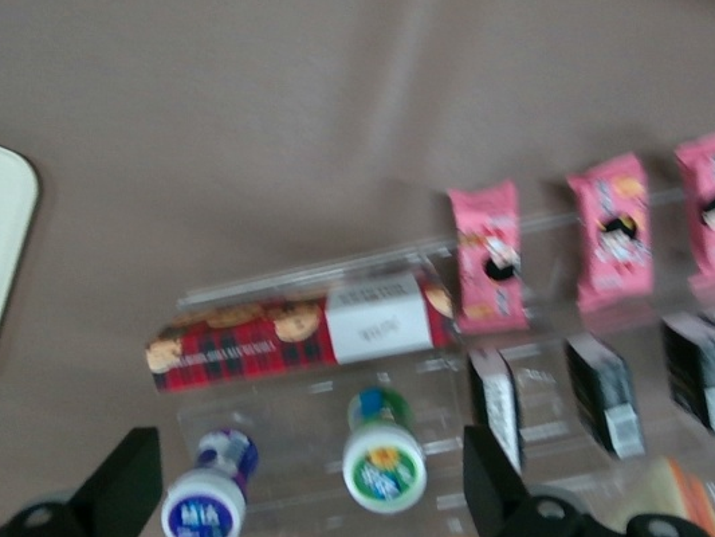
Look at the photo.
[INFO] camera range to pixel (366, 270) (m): 0.488
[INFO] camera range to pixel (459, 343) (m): 0.499
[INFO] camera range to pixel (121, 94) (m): 0.473
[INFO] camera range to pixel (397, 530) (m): 0.548
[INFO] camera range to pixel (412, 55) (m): 0.465
